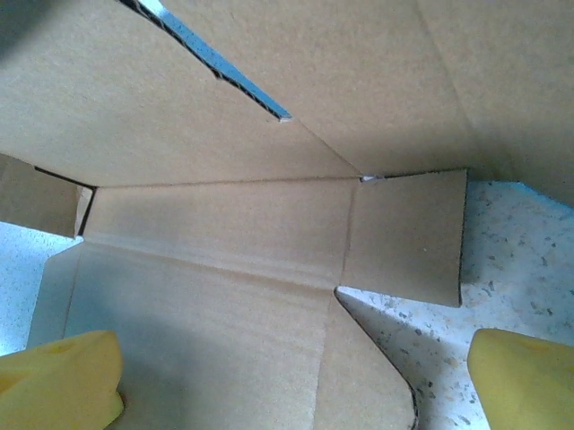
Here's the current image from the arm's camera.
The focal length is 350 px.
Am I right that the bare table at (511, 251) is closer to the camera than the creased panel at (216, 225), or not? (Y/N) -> Y
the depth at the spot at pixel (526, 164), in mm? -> 102 millimetres
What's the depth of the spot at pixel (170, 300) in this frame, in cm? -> 21.9 centimetres
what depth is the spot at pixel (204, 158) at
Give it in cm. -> 16.6 centimetres
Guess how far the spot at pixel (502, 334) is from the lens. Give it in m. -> 0.084 metres
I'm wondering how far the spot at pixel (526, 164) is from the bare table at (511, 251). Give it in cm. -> 2.8 centimetres
